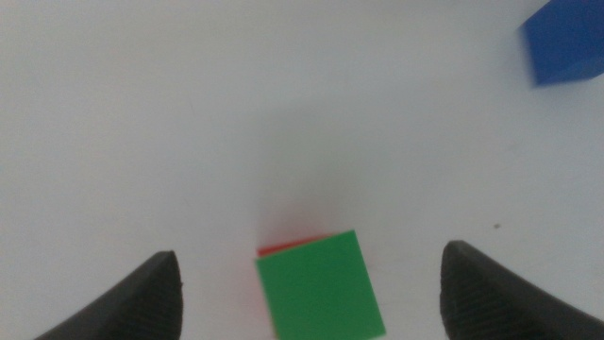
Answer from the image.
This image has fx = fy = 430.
**Question:** Shift needed to aim at the small solid green cube @ x=322, y=301, excluding any forward motion? I need it in cm. Format: JSON Count right and down as positive.
**Answer:** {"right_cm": 0.4, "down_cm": 4.9}

**Question:** Is the blue cube @ x=562, y=28 located on the left relative to the gripper in this image? Format: JSON
**Answer:** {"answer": false}

**Question:** How far ahead along the tool axis is the small solid green cube @ x=322, y=301 from the TCP? I need it in cm. Format: JSON
**Answer:** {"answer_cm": 5.0}

**Question:** What vertical correction in the tool frame aligns the tool tip with the blue cube @ x=562, y=28? I need it in cm. Format: JSON Use signs: + is down.
**Answer:** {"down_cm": -5.2}

**Question:** How far must the jaws travel forward to reach the level of the blue cube @ x=562, y=28? I need it in cm. Format: JSON
**Answer:** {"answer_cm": 21.4}

